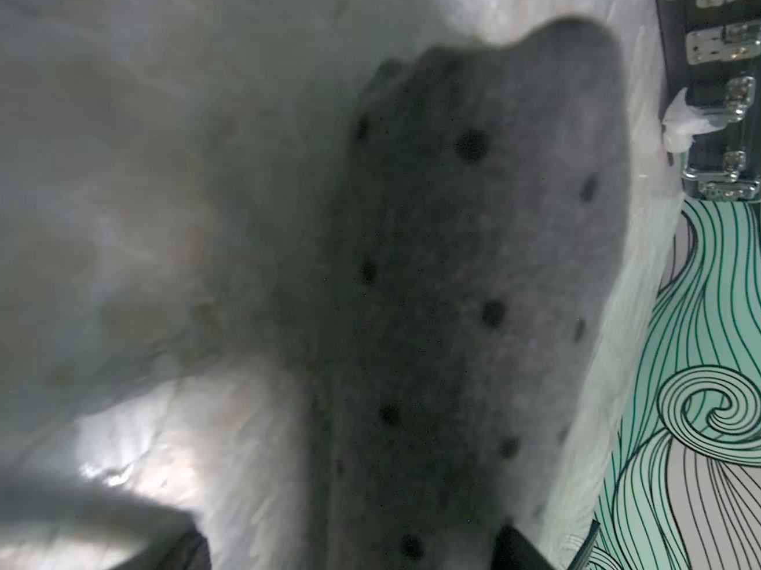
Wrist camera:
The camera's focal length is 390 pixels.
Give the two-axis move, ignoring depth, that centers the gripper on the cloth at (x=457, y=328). right 20 millimeters and up 54 millimeters
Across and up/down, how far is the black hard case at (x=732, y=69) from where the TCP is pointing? right 231 millimeters and up 107 millimeters
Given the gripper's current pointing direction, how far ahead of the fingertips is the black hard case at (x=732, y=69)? 207 millimeters
